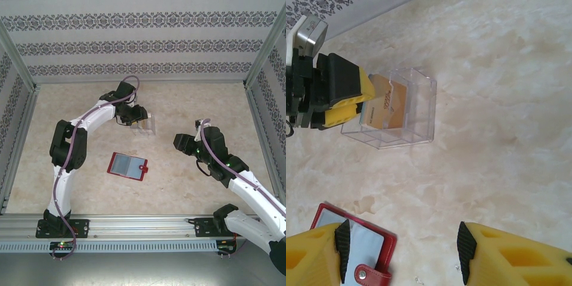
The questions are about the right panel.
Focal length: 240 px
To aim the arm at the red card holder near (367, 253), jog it 45 mm left and 186 mm down.
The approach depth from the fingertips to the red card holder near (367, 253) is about 144 mm.
